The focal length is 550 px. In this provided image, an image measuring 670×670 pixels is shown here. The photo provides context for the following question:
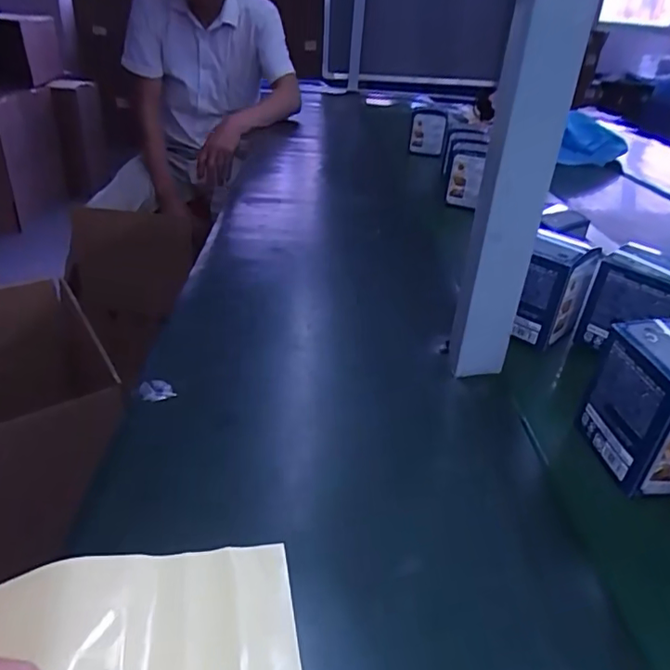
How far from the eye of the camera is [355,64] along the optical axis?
2.485 metres

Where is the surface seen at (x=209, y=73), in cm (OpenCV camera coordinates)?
(-41.7, -86.5, 181.5)

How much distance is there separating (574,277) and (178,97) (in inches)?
66.52

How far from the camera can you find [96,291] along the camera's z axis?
1437 mm

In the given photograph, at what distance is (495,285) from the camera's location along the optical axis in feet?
1.457

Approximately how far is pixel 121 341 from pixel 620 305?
4.313 ft

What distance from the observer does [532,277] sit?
51.0cm

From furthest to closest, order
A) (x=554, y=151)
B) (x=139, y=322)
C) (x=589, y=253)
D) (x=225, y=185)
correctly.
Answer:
(x=225, y=185) > (x=139, y=322) > (x=589, y=253) > (x=554, y=151)

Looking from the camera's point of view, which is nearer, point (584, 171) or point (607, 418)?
point (607, 418)

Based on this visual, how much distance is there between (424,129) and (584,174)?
0.431 meters

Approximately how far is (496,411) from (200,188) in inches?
59.80

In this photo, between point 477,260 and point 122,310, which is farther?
point 122,310

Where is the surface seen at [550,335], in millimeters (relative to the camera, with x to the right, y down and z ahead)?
(211, 0, 535)

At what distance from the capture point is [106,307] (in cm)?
146.5

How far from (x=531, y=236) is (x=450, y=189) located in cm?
54.2

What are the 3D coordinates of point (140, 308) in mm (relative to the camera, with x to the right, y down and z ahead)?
(-515, -70, 1450)

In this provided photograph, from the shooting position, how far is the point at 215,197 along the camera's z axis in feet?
5.794

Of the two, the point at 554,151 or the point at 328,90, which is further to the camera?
the point at 328,90

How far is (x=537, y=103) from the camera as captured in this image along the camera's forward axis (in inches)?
14.31

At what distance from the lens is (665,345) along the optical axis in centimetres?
37.1

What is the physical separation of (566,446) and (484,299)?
14.0 centimetres

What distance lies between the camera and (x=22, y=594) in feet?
0.918

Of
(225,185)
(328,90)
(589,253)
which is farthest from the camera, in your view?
(328,90)
